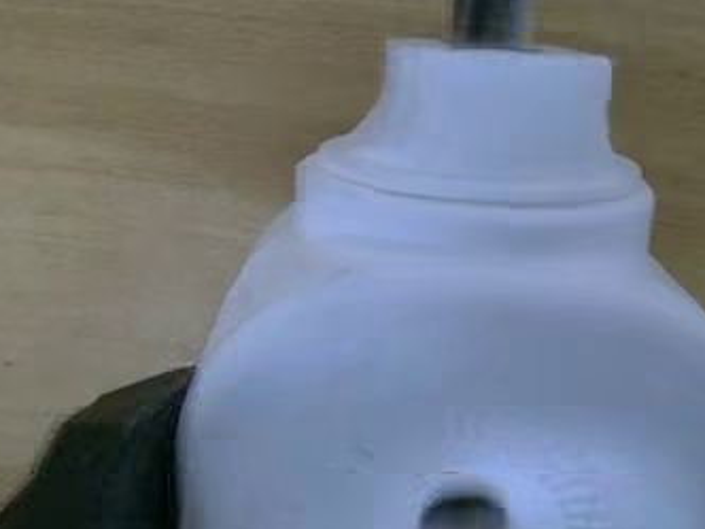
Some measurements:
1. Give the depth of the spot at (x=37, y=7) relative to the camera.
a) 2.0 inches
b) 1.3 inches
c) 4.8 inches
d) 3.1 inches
c
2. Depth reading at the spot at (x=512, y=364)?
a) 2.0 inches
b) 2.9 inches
b
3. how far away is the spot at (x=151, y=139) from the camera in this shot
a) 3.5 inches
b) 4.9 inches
b
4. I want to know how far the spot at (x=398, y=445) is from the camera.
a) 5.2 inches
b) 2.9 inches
b
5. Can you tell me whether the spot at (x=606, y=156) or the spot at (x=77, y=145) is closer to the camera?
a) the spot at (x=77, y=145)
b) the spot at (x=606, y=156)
b
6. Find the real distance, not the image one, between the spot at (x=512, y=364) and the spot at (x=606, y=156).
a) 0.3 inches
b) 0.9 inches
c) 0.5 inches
b
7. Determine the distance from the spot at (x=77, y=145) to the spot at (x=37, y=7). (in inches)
0.8 inches
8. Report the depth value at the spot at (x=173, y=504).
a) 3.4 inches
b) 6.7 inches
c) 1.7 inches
a
